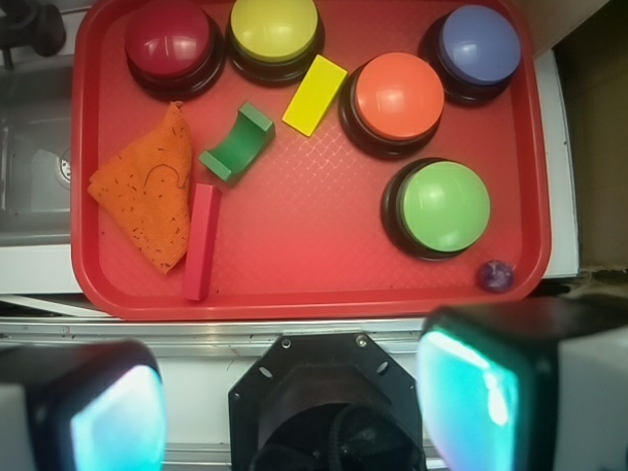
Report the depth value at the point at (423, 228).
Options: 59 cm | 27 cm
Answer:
27 cm
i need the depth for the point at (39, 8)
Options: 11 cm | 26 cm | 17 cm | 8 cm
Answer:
26 cm
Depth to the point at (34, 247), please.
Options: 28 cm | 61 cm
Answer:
28 cm
